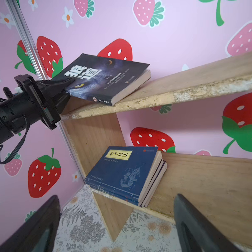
In the end effector's frame, the black book seen at column 105, row 76's up/down displacement from the approach line is 0.04m up.
Looking down the gripper's axis, the fingertips are behind the black book seen at column 105, row 76 by 0.23m.
Relative to the jaws, the side-to-side position of the black book seen at column 105, row 76 is 0.02m to the left.
